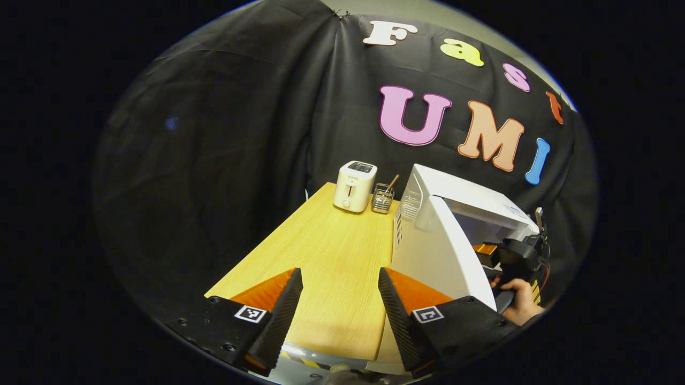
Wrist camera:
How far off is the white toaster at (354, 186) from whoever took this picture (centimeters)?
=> Around 58 cm
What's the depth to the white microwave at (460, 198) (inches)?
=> Around 12 in
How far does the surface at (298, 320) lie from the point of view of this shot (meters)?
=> Around 0.23 m
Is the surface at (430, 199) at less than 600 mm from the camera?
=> Yes
